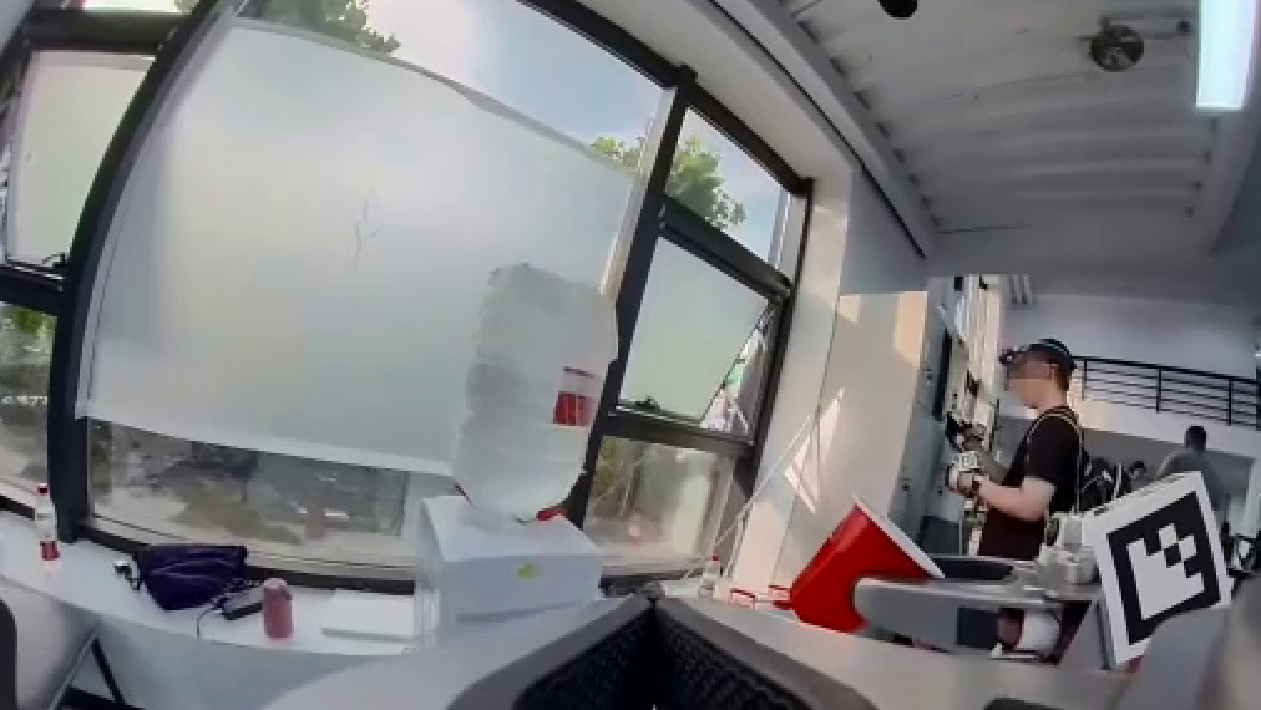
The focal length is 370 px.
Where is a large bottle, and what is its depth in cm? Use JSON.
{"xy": [547, 332], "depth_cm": 60.4}
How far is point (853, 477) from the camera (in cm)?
146.9
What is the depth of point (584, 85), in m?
1.153
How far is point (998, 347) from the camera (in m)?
4.707
